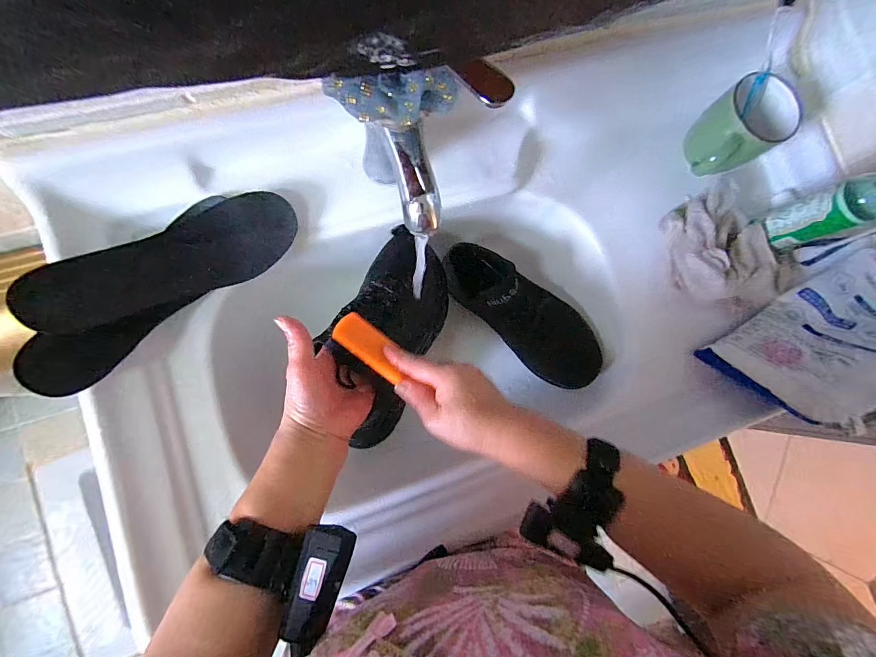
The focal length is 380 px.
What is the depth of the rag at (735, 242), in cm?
46.9
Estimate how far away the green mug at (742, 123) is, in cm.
46.5
